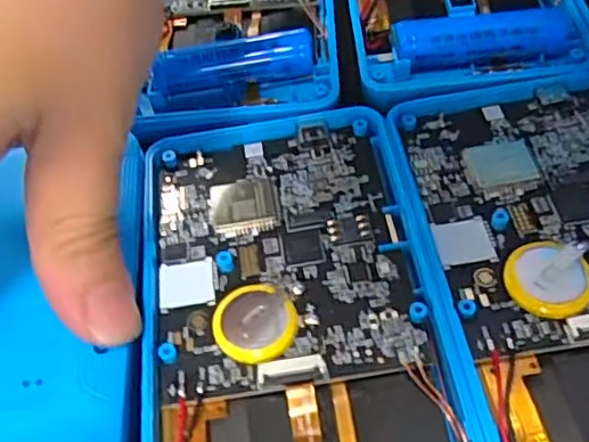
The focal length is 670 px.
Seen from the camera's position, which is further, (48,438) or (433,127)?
(433,127)

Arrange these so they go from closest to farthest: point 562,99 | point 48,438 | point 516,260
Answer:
point 48,438
point 516,260
point 562,99

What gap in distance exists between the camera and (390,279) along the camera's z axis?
16.6 centimetres

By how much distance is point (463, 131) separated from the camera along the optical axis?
194mm

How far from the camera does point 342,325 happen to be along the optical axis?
160mm

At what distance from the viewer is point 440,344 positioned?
0.505 ft

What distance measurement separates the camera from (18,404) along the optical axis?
146mm

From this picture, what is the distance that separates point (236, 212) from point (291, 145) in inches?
1.14

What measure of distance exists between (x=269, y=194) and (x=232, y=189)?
0.010 metres

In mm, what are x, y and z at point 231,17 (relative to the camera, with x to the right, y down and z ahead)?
(-22, -73, 239)

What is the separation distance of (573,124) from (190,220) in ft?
0.364

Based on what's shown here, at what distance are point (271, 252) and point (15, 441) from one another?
0.074 meters

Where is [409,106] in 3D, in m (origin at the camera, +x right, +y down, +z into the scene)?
(0.034, -0.034, 0.197)

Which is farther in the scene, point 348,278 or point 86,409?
point 348,278

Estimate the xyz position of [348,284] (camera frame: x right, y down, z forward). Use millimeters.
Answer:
(13, 16, 167)

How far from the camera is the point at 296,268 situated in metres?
0.171

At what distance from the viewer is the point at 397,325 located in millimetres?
159

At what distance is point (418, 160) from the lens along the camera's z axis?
18.9 centimetres

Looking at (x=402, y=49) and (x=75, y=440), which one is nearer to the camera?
(x=75, y=440)

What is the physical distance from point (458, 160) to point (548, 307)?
0.164 ft

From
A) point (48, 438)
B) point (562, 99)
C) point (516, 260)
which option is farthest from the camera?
point (562, 99)

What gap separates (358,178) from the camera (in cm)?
18.7

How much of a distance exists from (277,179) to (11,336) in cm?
8.0
